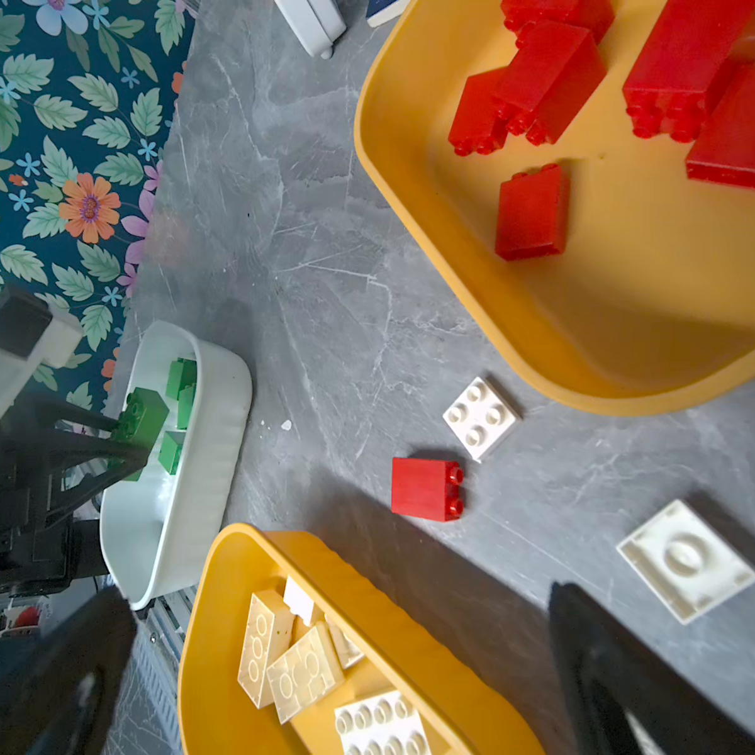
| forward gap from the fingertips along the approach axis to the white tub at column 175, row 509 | 8 inches |
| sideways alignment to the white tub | left by 5 inches |
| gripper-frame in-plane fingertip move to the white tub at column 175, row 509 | left by 5 inches, then down by 7 inches |
